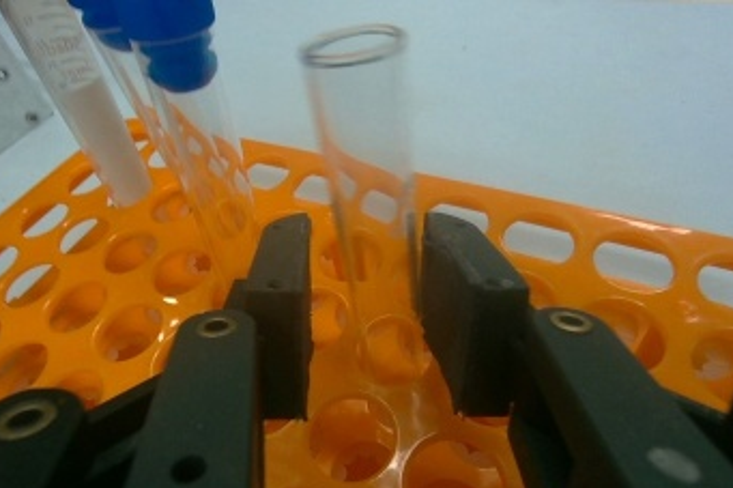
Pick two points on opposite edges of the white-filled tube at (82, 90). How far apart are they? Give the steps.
Physical size ≈ 1.6 cm
Edge pixels: (56, 107), (104, 78)
Size in pixels = sqrt((104 - 56)^2 + (107 - 78)^2) = 56 px
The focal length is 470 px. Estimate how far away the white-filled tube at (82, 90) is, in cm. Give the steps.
Depth = focal length * physical size / size in pixels = 470 * 1.6 / 56 = 13.4 cm
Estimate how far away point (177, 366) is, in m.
0.063
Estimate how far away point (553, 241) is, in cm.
18.0
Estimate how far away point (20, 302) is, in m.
0.142
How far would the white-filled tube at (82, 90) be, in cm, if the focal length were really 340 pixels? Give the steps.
Depth = focal length * physical size / size in pixels = 340 * 1.6 / 56 = 9.7 cm
